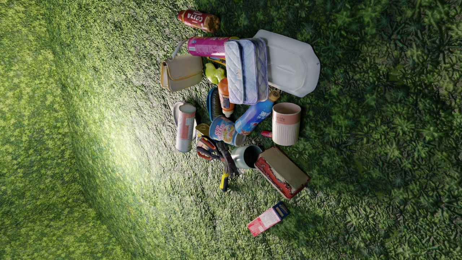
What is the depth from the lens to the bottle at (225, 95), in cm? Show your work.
Edges: (221, 80), (230, 115)
Actual span parallel to the image plane ≈ 12.9 cm
Apparent span = sqrt((230 - 221)^2 + (115 - 80)^2) = 36 px
Focal length ≈ 330 px
Depth = focal length * actual span / apparent span = 330 * 12.9 / 36 = 118.2 cm
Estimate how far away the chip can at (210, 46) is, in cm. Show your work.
Edges: (189, 38), (238, 39)
Actual span parallel to the image plane ≈ 16.7 cm
Apparent span = sqrt((238 - 189)^2 + (39 - 38)^2) = 49 px
Depth = focal length * actual span / apparent span = 330 * 16.7 / 49 = 112.5 cm
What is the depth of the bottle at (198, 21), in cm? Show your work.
Edges: (177, 15), (220, 25)
Actual span parallel to the image plane ≈ 14.9 cm
Apparent span = sqrt((220 - 177)^2 + (25 - 15)^2) = 44 px
Depth = focal length * actual span / apparent span = 330 * 14.9 / 44 = 111.8 cm
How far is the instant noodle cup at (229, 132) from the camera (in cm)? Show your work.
Edges: (211, 122), (242, 143)
Actual span parallel to the image plane ≈ 13.7 cm
Apparent span = sqrt((242 - 211)^2 + (143 - 122)^2) = 37 px
Depth = focal length * actual span / apparent span = 330 * 13.7 / 37 = 122.2 cm
